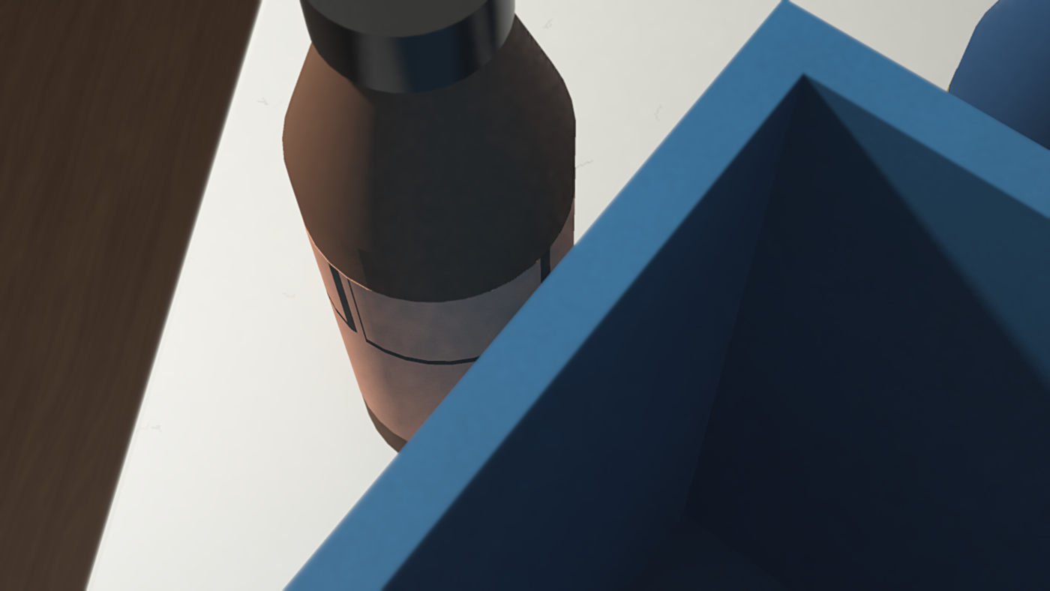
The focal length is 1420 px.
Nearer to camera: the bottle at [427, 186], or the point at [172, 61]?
the bottle at [427, 186]
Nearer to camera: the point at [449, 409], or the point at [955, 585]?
the point at [449, 409]
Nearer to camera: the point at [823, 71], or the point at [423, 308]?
the point at [823, 71]
